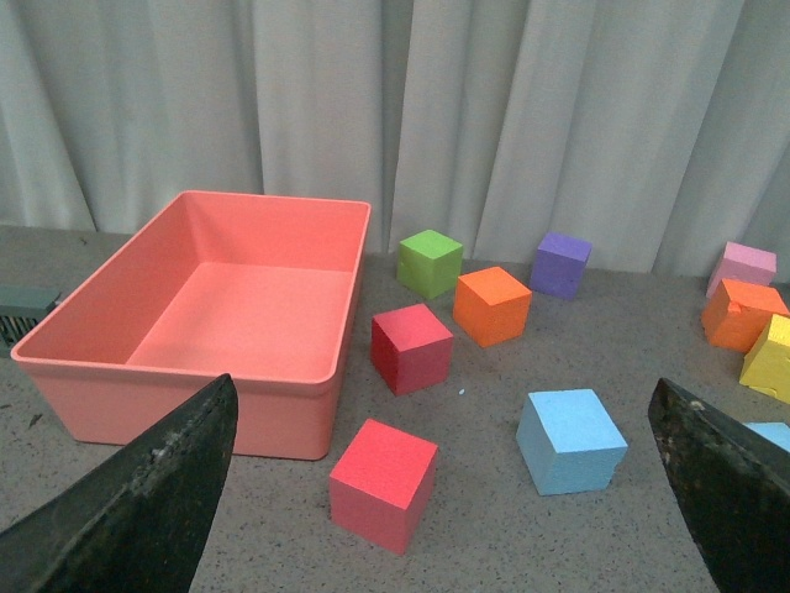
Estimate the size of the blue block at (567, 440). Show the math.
Physical size ≈ 8.4 cm
Opposite edges: (520, 446), (621, 435)
Size in pixels = √((621 - 520)² + (446 - 435)²) = 102 px
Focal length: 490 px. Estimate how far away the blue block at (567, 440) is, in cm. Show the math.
Depth = focal length · physical size / size in pixels = 490 · 8.4 / 102 = 40.4 cm
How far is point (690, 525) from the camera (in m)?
0.089
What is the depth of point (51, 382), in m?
0.372
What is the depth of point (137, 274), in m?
0.525
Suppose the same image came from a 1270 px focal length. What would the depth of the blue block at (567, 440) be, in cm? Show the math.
Depth = focal length · physical size / size in pixels = 1270 · 8.4 / 102 = 104.6 cm
